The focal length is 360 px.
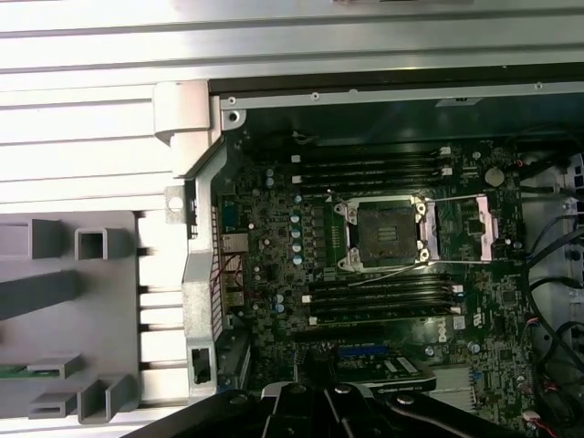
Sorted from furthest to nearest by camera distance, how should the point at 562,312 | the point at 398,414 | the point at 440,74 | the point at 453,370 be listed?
1. the point at 562,312
2. the point at 453,370
3. the point at 440,74
4. the point at 398,414

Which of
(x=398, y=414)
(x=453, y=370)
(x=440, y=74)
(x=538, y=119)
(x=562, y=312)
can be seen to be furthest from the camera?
(x=562, y=312)

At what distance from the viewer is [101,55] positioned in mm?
382

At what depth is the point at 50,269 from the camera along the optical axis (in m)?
0.369

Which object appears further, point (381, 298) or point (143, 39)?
point (143, 39)

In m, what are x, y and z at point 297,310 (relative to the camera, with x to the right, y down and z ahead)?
(0.007, 0.086, 0.359)

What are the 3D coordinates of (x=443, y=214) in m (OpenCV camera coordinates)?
(0.154, -0.009, 0.366)

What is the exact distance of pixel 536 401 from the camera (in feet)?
1.187

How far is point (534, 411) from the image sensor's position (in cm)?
36.2

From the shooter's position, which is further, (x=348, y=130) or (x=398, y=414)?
(x=348, y=130)

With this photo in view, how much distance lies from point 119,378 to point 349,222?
27.7cm

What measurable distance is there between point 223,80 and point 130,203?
219mm

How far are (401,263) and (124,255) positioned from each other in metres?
0.283

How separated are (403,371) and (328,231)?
0.143 meters

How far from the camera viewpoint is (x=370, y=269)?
36.1 cm

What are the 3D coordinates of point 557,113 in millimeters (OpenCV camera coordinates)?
(211, -87, 282)

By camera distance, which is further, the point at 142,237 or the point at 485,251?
the point at 142,237

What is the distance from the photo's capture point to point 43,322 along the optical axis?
36.8cm

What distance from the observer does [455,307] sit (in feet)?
1.131

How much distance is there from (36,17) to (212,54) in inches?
7.54

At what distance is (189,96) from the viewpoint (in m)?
0.212

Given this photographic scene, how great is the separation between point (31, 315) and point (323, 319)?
0.299m

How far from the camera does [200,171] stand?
22.8cm
